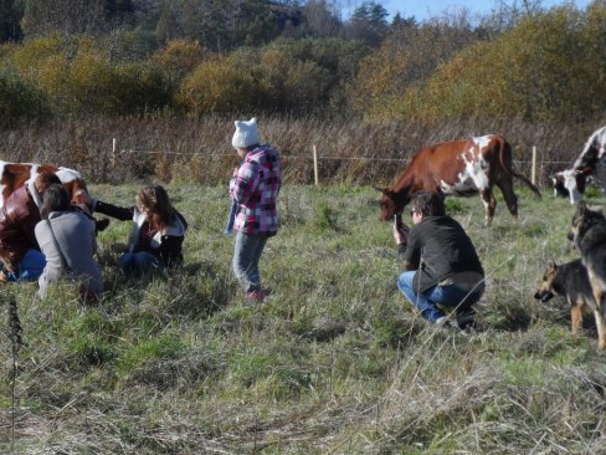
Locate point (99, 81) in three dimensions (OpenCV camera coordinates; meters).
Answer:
(-8.63, -6.20, 37.23)

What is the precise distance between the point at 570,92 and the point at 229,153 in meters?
17.2

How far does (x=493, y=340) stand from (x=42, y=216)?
3994 mm

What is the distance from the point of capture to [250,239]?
309 inches

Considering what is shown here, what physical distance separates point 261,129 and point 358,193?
642cm

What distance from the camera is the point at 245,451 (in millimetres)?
4691

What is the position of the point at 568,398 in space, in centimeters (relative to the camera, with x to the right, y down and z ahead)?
(147, 95, 491)

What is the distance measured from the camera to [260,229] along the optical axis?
7.75 metres

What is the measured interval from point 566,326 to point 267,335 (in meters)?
2.63

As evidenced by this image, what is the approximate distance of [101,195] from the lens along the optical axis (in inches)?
624

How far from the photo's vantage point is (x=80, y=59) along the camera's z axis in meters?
37.5

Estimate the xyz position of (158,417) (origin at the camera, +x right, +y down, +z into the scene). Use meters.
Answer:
(-0.85, 1.11, 5.13)

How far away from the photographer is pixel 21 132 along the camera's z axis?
2355cm

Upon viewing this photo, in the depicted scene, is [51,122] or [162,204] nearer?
[162,204]

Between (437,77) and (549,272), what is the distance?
3431cm

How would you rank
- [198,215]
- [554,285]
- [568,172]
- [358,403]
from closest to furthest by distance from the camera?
[358,403] → [554,285] → [198,215] → [568,172]

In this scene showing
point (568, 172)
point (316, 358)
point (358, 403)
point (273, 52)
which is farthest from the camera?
point (273, 52)

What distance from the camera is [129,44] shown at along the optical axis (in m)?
51.9

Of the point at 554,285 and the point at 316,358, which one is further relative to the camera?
the point at 554,285

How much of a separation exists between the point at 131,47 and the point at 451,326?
48.4 m

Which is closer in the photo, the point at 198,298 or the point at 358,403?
the point at 358,403

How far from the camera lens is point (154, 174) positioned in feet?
69.4

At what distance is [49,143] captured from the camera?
21.6 metres
